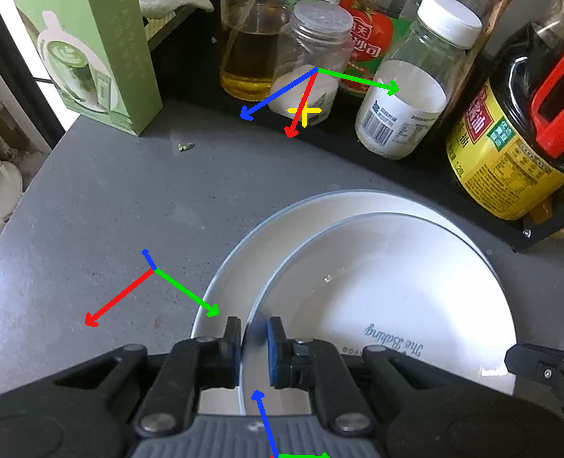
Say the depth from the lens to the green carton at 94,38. about 14.8 cm
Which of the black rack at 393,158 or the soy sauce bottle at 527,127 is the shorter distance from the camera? the soy sauce bottle
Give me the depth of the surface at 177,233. about 21.7 cm
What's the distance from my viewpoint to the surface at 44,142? about 96.7 cm
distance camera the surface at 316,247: about 17.5 cm
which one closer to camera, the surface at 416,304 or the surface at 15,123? the surface at 416,304
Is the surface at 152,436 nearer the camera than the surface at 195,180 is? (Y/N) Y
